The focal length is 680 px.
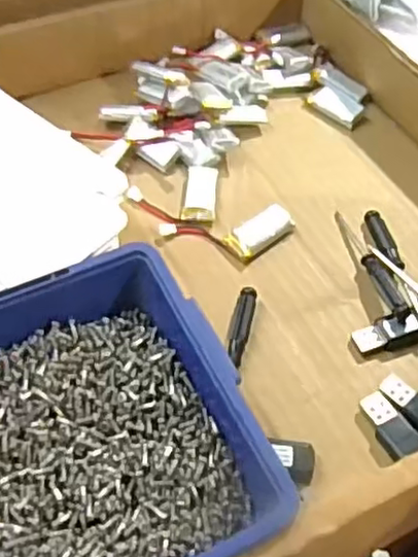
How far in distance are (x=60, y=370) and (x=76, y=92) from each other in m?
0.256

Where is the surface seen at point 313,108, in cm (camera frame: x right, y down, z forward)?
(7.5, -12.2, 47.9)

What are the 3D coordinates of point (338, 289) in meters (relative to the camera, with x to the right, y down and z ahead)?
(0.073, 0.006, 0.386)

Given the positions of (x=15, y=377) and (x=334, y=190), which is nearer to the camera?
(x=15, y=377)

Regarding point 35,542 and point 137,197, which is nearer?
point 35,542

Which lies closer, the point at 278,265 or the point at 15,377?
the point at 15,377

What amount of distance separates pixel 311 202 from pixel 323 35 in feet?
0.575

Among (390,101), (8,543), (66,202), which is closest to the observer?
(8,543)

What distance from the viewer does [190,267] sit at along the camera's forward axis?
390mm

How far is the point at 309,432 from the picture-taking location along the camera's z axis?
1.083ft

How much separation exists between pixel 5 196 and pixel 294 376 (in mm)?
182

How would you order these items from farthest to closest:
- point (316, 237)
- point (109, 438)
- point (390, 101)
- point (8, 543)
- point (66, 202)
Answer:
point (390, 101) > point (316, 237) > point (66, 202) > point (109, 438) > point (8, 543)

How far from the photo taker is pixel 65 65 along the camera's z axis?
0.478m

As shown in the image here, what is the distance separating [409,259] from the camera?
1.326ft

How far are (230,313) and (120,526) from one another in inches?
5.18

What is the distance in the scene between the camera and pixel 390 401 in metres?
0.334

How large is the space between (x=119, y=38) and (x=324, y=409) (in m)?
0.303

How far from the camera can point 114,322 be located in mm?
320

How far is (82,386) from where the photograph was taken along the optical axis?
1.002 feet

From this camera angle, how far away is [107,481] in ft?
0.931

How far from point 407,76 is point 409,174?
65mm

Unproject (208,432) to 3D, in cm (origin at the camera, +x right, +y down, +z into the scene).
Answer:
(0.0, 6.3, 28.6)

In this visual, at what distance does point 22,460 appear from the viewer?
0.285m
